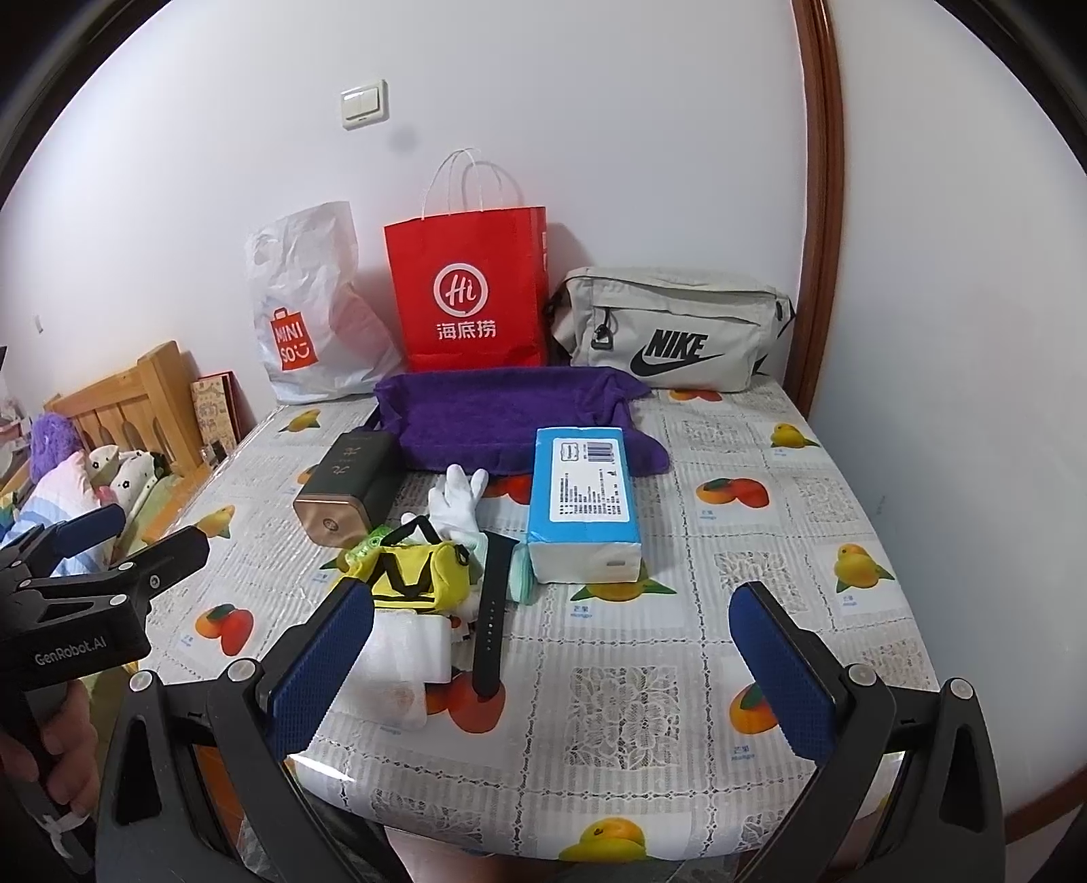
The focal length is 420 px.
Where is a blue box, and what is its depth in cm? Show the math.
Position in the image: (583, 522)
Endpoints: (530, 505), (633, 505)
Size in the image = 633 - 530 = 103 px
Actual size: about 8.6 cm
Distance from the camera = focal length * actual size / size in the image = 420 * 8.6 / 103 = 35.1 cm
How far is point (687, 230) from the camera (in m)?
0.619
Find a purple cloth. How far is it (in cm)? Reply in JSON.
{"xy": [469, 418], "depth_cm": 56.8}
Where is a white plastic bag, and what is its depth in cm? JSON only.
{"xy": [323, 341], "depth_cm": 55.3}
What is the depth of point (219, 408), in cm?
80.0
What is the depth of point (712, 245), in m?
0.630
